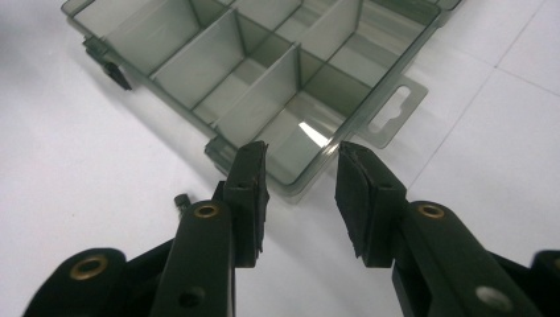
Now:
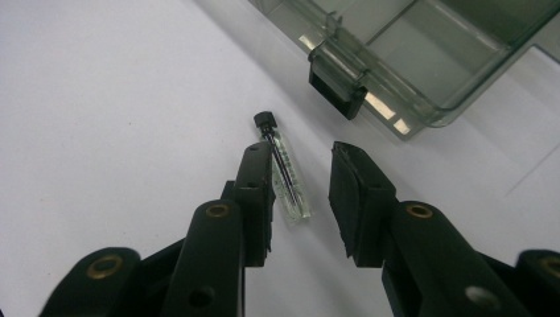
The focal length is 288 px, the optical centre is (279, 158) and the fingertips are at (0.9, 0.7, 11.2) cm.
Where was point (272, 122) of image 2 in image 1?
[187, 202]
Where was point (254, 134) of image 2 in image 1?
[175, 212]
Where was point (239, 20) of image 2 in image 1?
[163, 122]
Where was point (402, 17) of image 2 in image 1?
[285, 109]
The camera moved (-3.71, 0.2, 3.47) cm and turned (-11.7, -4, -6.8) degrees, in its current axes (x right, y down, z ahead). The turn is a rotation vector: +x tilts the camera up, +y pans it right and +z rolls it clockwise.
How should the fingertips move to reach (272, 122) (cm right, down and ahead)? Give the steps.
Same point in image 1: (187, 202)
Lens distortion: small
Corrected for the turn = (187, 202) rotated by (11.7, 4, 6.8) degrees = (208, 133)
Parallax in x = 208 − 272 = -64 px
Pixels from centre = 208 − 279 = -71 px
Depth = (focal length × move right − pixels from centre × move ahead) / parallax = (288 × (-3.71) − (-71) × 3.47) / (-64) = (-1068.48 − (-246.37)) / (-64) = -822.11 / (-64) = 12.8 cm
Right of the camera = (x − centre x) × depth / focal length = (272 − 279) × 12.8 / 288 = -0.3 cm
Down from the camera = (y − centre y) × depth / focal length = (122 − 158) × 12.8 / 288 = -1.6 cm
From the fingertips = (right, down, depth) − fingertips = (-0.3, -1.6, 12.8) − (0.9, 0.7, 11.2) = (-1.2, -2.3, 1.6) cm
Between the fingers? no
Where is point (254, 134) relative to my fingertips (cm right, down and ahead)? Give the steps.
Same point in image 1: (175, 212)
Lens distortion: small
Corrected for the turn = (175, 212) rotated by (11.7, 4, 6.8) degrees = (196, 141)
Parallax in x = 196 − 254 = -58 px
Pixels from centre = 196 − 279 = -83 px
Depth = (focal length × move right − pixels from centre × move ahead) / parallax = (288 × (-3.71) − (-83) × 3.47) / (-58) = (-1068.48 − (-288.01)) / (-58) = -780.47 / (-58) = 13.5 cm
Right of the camera = (x − centre x) × depth / focal length = (254 − 279) × 13.5 / 288 = -1.2 cm
Down from the camera = (y − centre y) × depth / focal length = (134 − 158) × 13.5 / 288 = -1.1 cm
From the fingertips = (right, down, depth) − fingertips = (-1.2, -1.1, 13.5) − (0.9, 0.7, 11.2) = (-2.1, -1.8, 2.3) cm
Between the fingers? no
